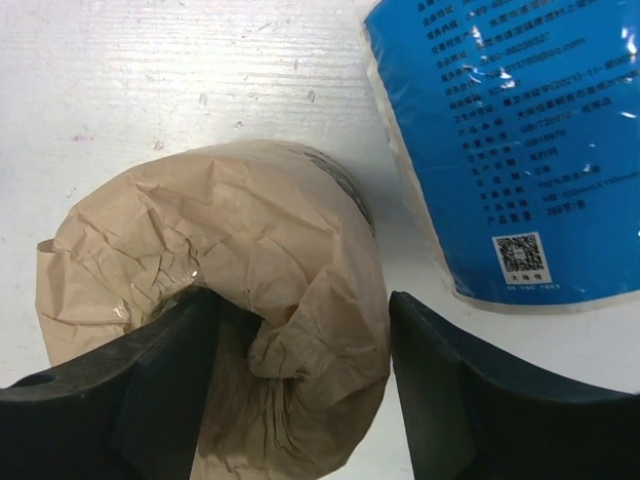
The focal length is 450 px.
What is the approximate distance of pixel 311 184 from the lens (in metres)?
0.122

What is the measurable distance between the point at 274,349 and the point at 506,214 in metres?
0.073

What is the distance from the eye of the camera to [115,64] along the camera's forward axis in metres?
0.216

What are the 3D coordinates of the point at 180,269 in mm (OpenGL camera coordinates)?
(-36, -8, -114)

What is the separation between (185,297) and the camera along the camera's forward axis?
0.123 meters

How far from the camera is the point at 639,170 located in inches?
4.28

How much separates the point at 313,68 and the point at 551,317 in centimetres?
17.5

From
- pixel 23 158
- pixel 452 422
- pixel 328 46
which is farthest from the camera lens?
pixel 23 158

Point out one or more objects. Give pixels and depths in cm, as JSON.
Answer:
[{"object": "tan-wrapped paper towel roll", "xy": [217, 242], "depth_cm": 11.2}]

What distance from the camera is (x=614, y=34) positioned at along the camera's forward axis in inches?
3.98

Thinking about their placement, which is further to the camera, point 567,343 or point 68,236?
point 567,343

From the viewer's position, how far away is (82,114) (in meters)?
0.223

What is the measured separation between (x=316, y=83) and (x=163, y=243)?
0.425 ft

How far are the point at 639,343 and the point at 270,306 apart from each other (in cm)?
22.0

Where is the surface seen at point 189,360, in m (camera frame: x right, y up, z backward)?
(-0.032, -0.030, -0.109)

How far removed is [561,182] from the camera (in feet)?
0.374

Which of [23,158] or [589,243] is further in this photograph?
[23,158]

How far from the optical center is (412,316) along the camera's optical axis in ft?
0.377
